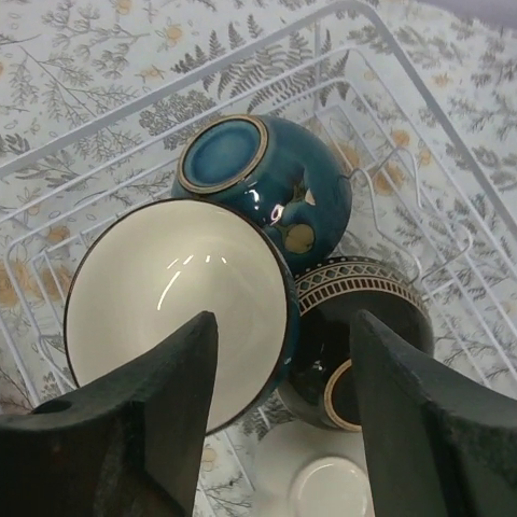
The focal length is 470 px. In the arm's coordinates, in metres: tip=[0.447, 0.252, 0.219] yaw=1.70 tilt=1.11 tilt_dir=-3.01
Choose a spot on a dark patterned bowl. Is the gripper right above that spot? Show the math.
Dark patterned bowl: pixel (329, 334)
Going straight down, the gripper lands at: (286, 335)
Gap right in the image ≈ 0.022 m
Gap up in the image ≈ 0.003 m
Image right, in the arm's axes = (cos(yaw), sin(yaw)) = (cos(1.70), sin(1.70)) = (-0.129, 0.992)
Image up, in the arm's axes = (-sin(yaw), cos(yaw)) = (-0.992, -0.129)
Move = gap right × image right + gap up × image up = 0.022 × (-0.129, 0.992) + 0.003 × (-0.992, -0.129) = (-0.006, 0.021) m
Goal = tip + move = (0.447, 0.252) + (-0.006, 0.021) = (0.441, 0.273) m
Distance to move = √((-0.006)² + 0.021²) = 0.022 m
Lined up (within 0.02 m)? 0.022 ≥ 0.02, so no
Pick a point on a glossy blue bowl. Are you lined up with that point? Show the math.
Glossy blue bowl: pixel (261, 172)
Going straight down, the gripper lands at: (286, 335)
Gap right in the image ≈ -0.014 m
Gap up in the image ≈ 0.092 m
Image right, in the arm's axes = (cos(yaw), sin(yaw)) = (cos(1.70), sin(1.70)) = (-0.129, 0.992)
Image up, in the arm's axes = (-sin(yaw), cos(yaw)) = (-0.992, -0.129)
Move = gap right × image right + gap up × image up = -0.014 × (-0.129, 0.992) + 0.092 × (-0.992, -0.129) = (-0.089, -0.026) m
Goal = tip + move = (0.447, 0.252) + (-0.089, -0.026) = (0.358, 0.226) m
Distance to move = √((-0.089)² + (-0.026)²) = 0.093 m
Lined up (within 0.02 m)? 0.093 ≥ 0.02, so no
